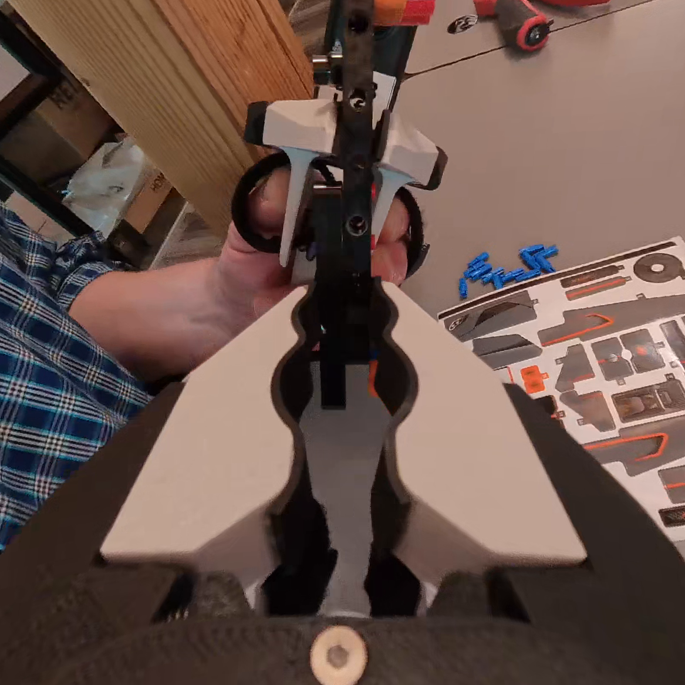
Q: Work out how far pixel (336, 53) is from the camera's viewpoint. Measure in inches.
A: 4.8
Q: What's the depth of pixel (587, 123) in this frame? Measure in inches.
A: 14.2
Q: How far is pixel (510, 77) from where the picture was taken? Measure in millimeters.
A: 434
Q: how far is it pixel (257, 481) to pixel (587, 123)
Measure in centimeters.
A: 40.1
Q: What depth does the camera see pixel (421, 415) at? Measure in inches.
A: 3.4
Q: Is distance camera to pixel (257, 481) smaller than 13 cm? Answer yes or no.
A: yes
